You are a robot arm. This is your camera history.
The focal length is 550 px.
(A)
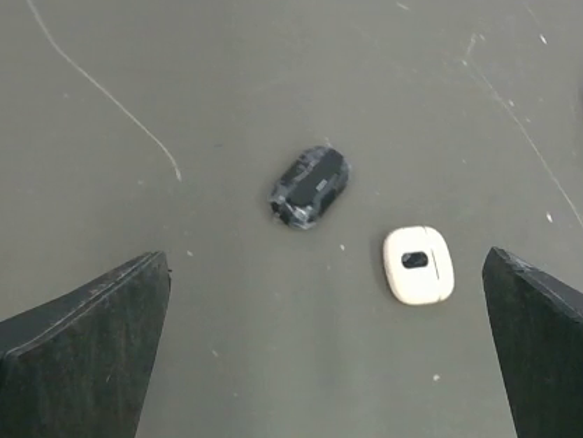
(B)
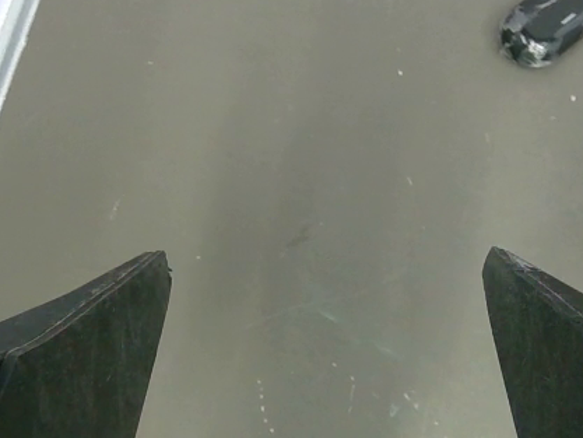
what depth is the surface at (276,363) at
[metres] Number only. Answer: 0.310
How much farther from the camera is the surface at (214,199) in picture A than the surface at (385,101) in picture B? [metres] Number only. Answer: 0.063
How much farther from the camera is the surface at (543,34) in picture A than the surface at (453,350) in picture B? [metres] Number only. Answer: 0.194
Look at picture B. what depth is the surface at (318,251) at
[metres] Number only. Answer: 0.318
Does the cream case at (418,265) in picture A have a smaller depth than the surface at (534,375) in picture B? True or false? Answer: false
